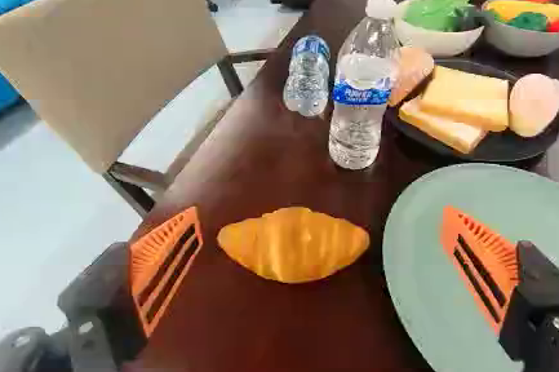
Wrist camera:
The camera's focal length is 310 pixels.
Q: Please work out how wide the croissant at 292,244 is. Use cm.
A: Something like 6.5 cm.
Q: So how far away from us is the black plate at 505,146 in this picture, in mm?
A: Looks like 404 mm.
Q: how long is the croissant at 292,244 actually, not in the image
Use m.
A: Maybe 0.139 m.
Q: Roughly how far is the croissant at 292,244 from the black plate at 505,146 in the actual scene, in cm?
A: That's roughly 31.4 cm.
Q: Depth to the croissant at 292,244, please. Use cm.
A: It's about 26.7 cm away.
